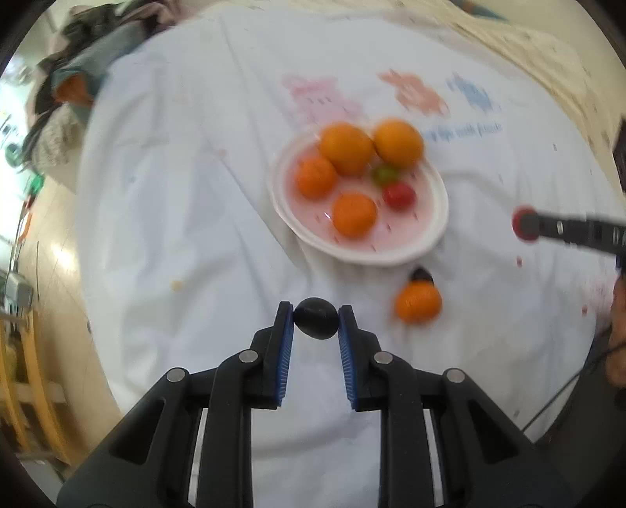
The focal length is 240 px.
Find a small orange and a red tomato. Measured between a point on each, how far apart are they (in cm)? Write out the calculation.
Small orange: at (344, 143), depth ≈ 23.2 cm
Red tomato: at (398, 194), depth ≈ 23.8 cm
Gap across the image ≈ 7.8 cm
Depth gap = 23.8 − 23.2 = 0.6 cm
Total distance = √(gap across the image² + depth gap²) = √(7.8² + 0.6²) = 7.8 cm
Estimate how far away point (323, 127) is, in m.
0.272
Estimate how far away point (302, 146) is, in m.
0.265
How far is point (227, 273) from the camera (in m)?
0.207
